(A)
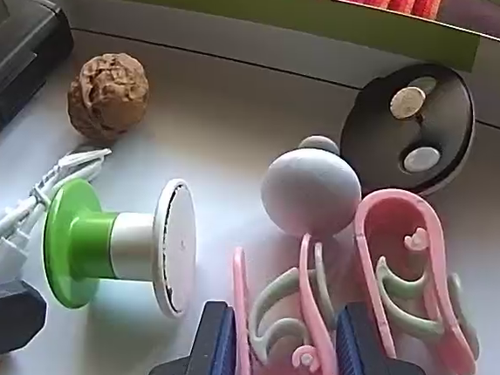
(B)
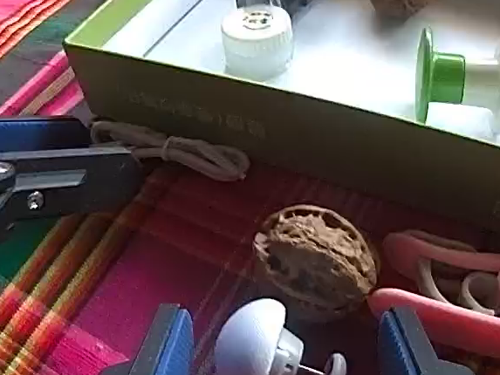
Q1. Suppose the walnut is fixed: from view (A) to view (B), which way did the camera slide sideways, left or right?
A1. left

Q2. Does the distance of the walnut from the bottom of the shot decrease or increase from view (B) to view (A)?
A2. increase

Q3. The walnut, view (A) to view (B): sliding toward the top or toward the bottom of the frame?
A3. toward the bottom

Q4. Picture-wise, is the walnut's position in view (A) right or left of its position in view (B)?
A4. left

